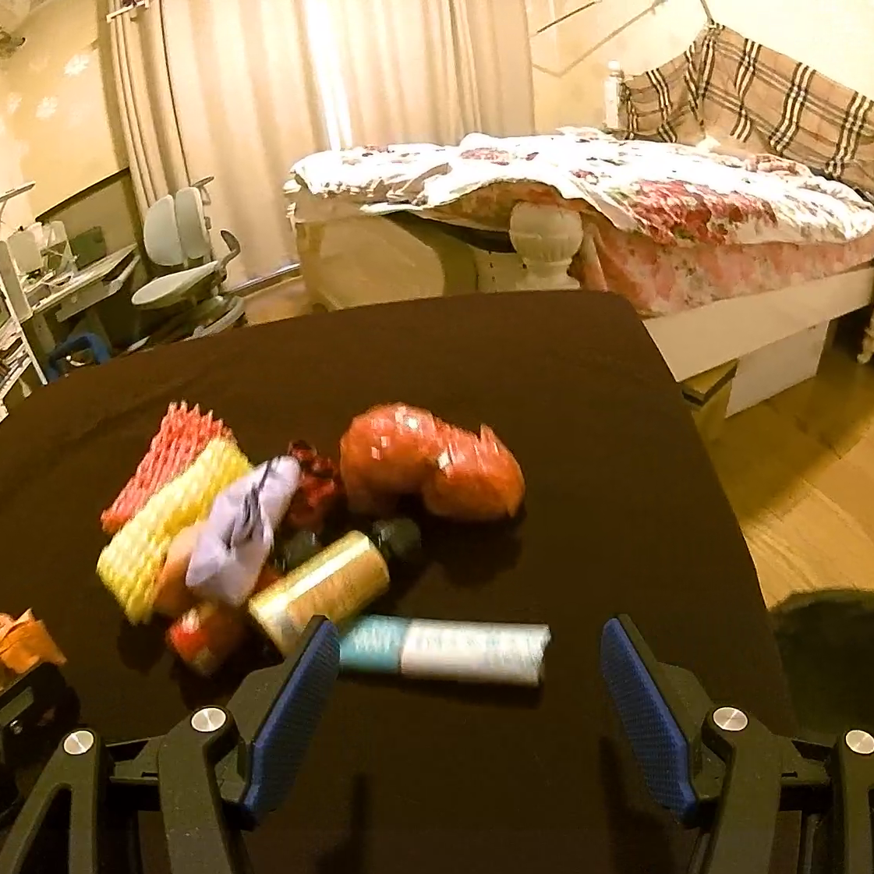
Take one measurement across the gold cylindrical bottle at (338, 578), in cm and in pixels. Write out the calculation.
True size ≈ 2.4 cm
Endpoints: (320, 552), (359, 609)
Apparent size = √((359 − 320)² + (609 − 552)²) = 69 px
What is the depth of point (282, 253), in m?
2.343
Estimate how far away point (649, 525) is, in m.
0.184
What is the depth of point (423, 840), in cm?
11.2
